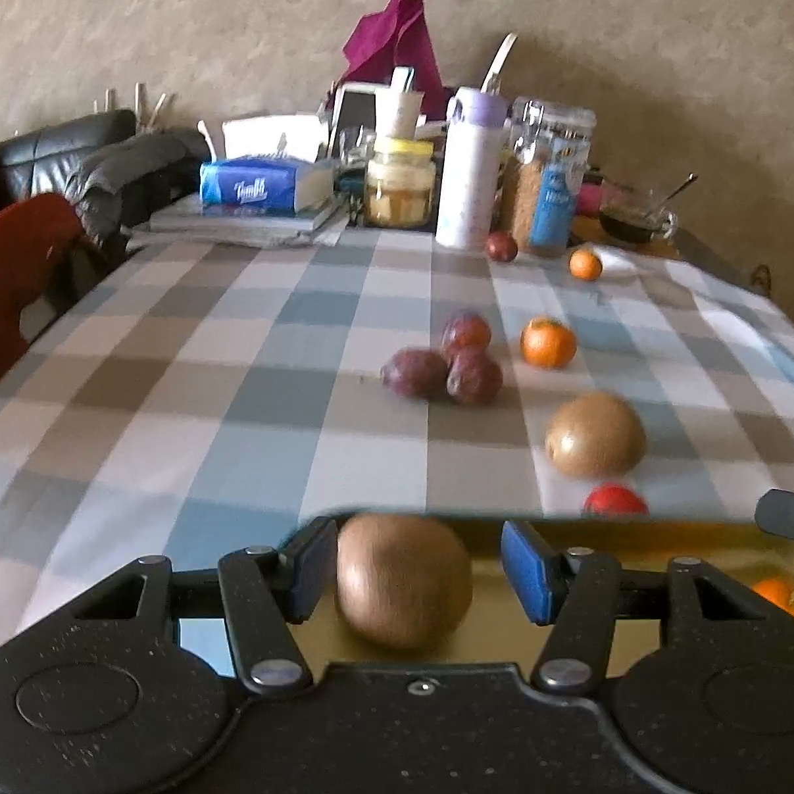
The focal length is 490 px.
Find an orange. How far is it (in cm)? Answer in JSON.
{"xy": [548, 345], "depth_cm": 35.2}
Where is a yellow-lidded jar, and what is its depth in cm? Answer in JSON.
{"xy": [398, 178], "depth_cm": 55.9}
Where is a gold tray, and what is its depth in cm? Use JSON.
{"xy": [493, 633], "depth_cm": 19.6}
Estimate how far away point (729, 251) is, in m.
1.631
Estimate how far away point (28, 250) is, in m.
0.396
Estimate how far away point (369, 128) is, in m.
0.832
